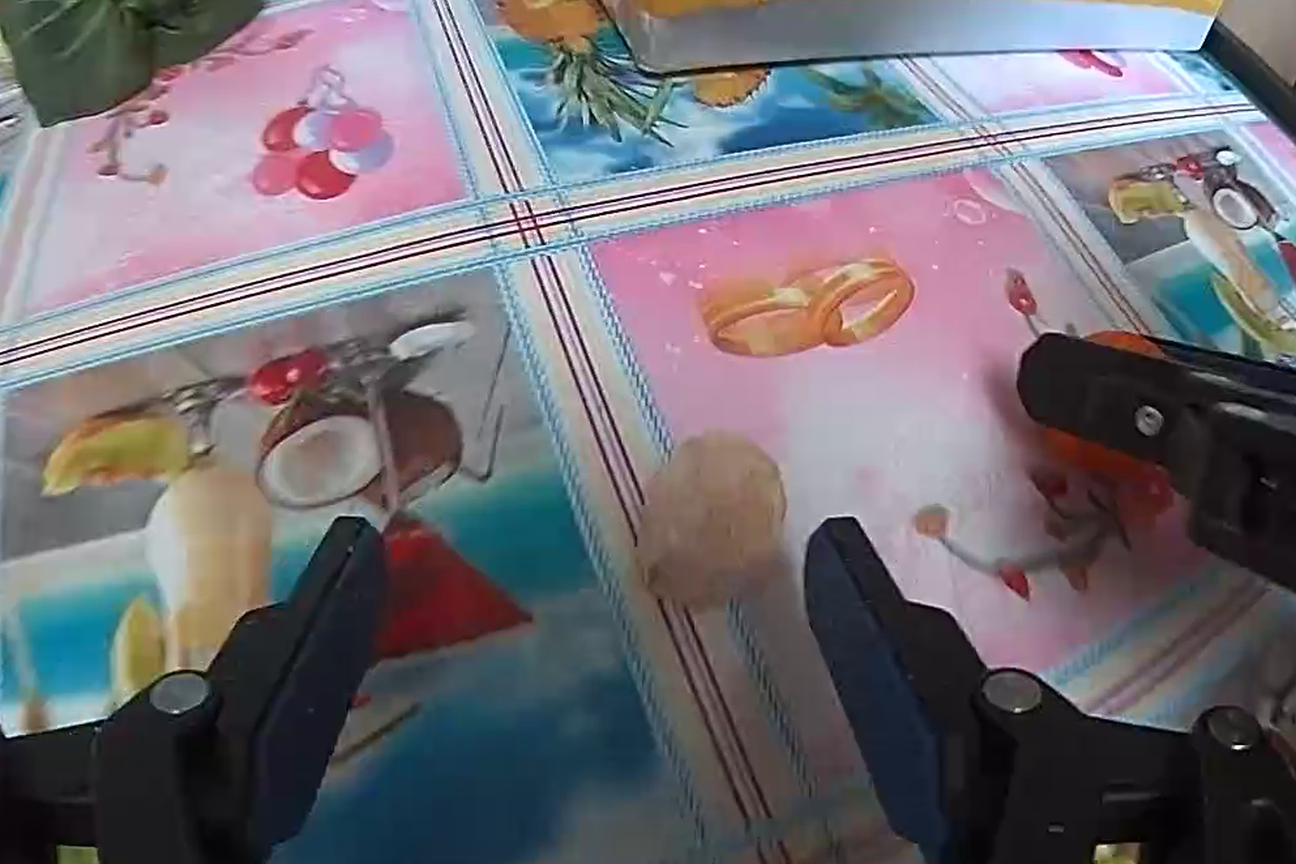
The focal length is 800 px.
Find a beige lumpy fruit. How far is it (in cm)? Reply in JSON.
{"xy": [713, 512], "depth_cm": 12.4}
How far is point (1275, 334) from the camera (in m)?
0.178
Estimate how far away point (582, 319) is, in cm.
17.4
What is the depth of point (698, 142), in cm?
21.5
